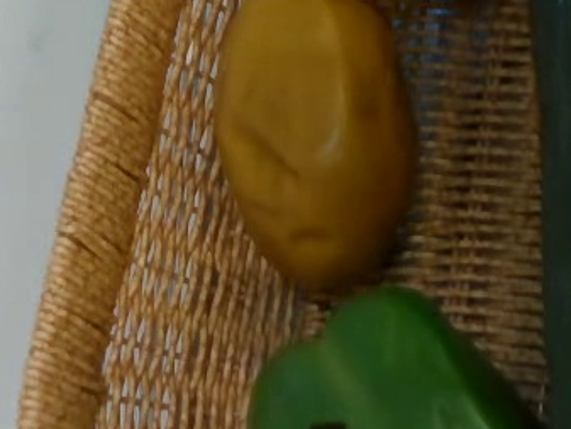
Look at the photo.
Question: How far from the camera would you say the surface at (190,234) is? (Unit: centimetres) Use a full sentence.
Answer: In camera coordinates, the surface at (190,234) has a depth of 33.1 centimetres.

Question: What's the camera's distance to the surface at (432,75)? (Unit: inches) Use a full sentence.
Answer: In camera coordinates, the surface at (432,75) has a depth of 13.0 inches.

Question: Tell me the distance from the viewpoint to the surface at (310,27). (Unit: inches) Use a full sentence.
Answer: The distance between the lens and the surface at (310,27) is 11.5 inches.

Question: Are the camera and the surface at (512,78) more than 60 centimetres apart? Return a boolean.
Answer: False

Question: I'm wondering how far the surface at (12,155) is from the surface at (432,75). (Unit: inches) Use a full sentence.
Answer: The surface at (12,155) lies at a distance from the surface at (432,75) of about 7.9 inches.

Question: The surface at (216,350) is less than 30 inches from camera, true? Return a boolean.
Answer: True

